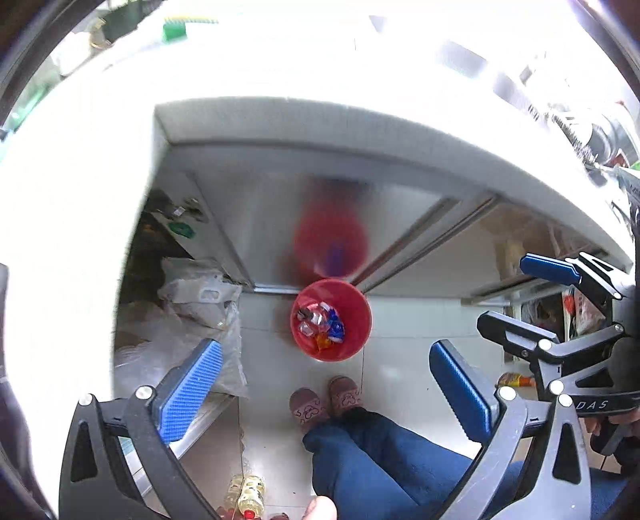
<question>Could you estimate how far the spot at pixel (437, 108) is from the camera? In inches, please.</question>
<answer>It's 5.5 inches away.</answer>
<question>Range to the spot at pixel (275, 160)? In inches, please.</question>
<answer>The spot at pixel (275, 160) sits about 8.0 inches away.</answer>
<question>What's the length of the vector from the spot at pixel (342, 401) to the spot at pixel (437, 108)? In inches, please.</question>
<answer>Roughly 30.1 inches in a straight line.</answer>
<question>Can you see whether the spot at pixel (155, 413) or the spot at pixel (342, 401) is farther from the camera?</question>
<answer>The spot at pixel (342, 401), it's more distant.</answer>
<question>How far back from the lens is the spot at pixel (480, 89)? In inches, please.</question>
<answer>Looks like 6.5 inches.</answer>
